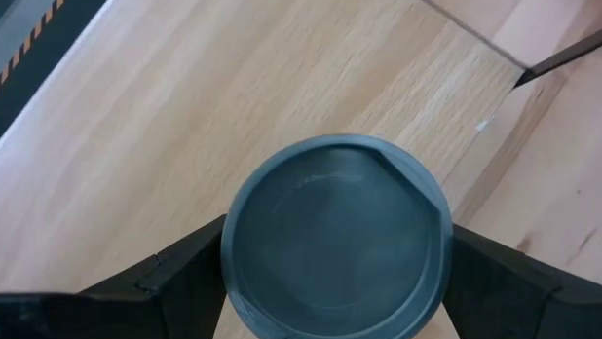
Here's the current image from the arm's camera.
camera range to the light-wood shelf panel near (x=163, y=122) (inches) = 6
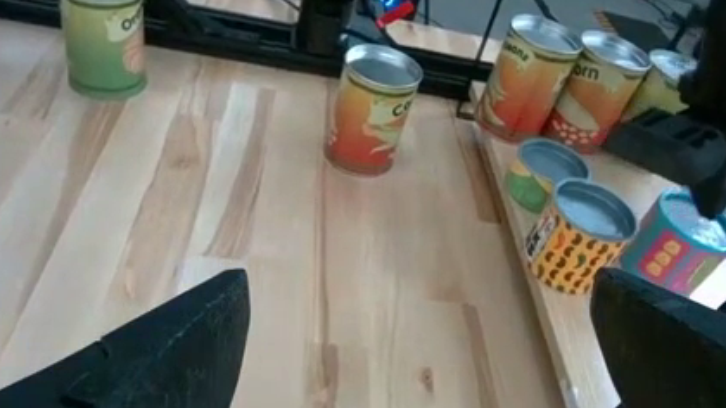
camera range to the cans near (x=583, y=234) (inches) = 15
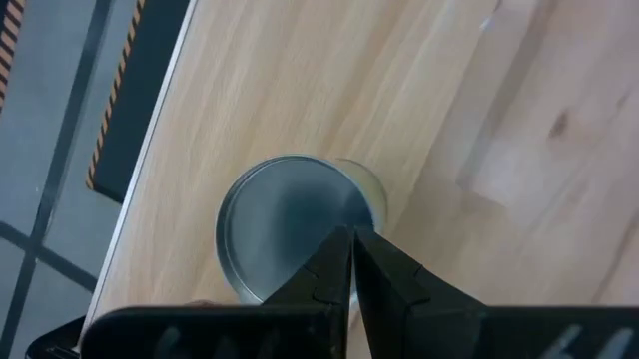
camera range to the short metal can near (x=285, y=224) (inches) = 5
